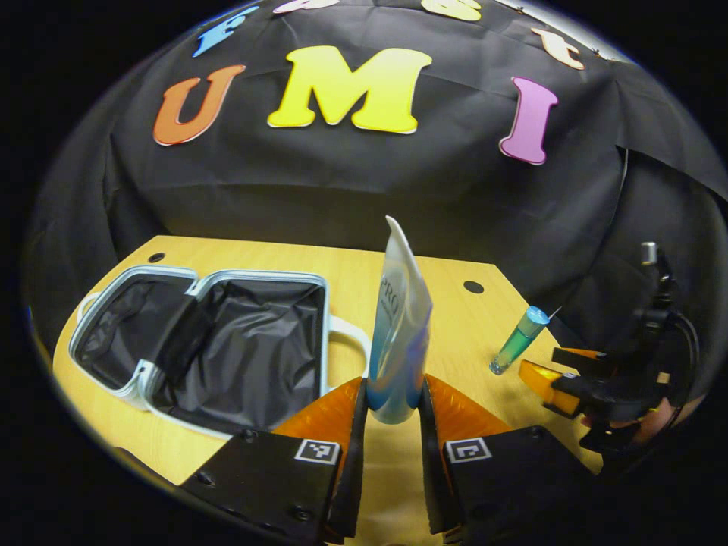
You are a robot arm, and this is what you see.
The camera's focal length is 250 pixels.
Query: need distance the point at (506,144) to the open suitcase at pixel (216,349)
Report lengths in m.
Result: around 0.748 m
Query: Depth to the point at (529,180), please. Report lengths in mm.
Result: around 482 mm
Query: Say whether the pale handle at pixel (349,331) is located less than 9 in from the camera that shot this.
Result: no
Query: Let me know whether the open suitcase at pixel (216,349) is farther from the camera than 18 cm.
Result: yes
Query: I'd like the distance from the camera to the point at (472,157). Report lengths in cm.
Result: around 46.3 cm
